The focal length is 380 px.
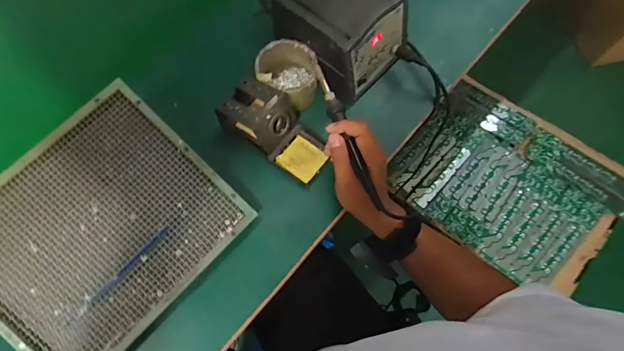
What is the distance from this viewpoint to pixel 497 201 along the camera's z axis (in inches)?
38.16

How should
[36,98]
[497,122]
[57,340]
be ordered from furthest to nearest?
1. [497,122]
2. [36,98]
3. [57,340]

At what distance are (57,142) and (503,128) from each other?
996 millimetres

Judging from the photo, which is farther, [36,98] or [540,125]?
[540,125]

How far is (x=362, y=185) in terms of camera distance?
1.516 feet

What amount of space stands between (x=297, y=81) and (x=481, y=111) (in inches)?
26.50

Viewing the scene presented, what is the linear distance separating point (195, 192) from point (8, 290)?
0.781ft

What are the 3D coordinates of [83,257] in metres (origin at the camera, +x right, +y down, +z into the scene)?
(-0.278, 0.100, 0.444)

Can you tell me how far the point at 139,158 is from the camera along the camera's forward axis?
477mm

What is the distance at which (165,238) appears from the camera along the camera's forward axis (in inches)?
18.40

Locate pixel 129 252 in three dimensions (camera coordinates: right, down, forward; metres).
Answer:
(-0.226, 0.096, 0.456)

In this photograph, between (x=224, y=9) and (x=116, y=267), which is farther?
(x=224, y=9)

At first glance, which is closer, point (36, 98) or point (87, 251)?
point (87, 251)

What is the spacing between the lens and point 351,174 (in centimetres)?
46.6

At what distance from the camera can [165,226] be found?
1.538ft

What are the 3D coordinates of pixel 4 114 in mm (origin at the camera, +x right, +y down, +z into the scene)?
(-604, -119, 716)

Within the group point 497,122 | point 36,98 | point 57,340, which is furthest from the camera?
point 497,122

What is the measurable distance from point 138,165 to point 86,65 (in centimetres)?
45.1

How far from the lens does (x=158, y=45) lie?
798mm

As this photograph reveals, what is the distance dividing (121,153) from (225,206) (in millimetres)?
148

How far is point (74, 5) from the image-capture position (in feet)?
2.454

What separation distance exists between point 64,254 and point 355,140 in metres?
0.376

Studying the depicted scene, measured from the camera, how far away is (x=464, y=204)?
96.8cm
